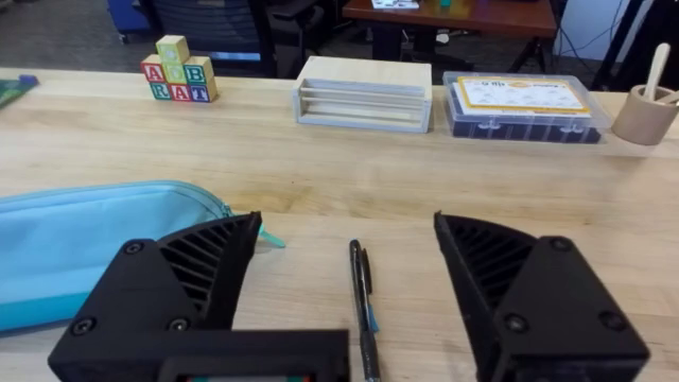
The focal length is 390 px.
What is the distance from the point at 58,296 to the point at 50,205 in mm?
72

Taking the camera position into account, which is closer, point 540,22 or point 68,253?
point 68,253

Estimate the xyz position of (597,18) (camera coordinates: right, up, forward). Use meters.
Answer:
(1.778, 1.170, 2.719)

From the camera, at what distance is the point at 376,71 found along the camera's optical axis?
21.87 inches

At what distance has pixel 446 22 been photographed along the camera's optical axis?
1.273m

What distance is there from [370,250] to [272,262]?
9.3 cm

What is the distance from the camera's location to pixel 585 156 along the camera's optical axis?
49.1cm

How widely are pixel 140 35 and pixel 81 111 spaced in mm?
3301

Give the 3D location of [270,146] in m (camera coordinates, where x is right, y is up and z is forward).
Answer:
(-0.096, 0.049, 0.502)

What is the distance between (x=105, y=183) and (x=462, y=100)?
0.455 metres

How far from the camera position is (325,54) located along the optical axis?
9.802 feet

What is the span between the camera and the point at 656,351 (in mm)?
297

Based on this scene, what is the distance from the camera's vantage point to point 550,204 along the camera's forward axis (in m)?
0.422

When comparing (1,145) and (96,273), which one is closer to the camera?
(96,273)

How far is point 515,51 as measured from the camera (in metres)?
3.015

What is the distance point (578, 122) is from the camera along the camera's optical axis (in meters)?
0.491

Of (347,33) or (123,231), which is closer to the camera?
(123,231)
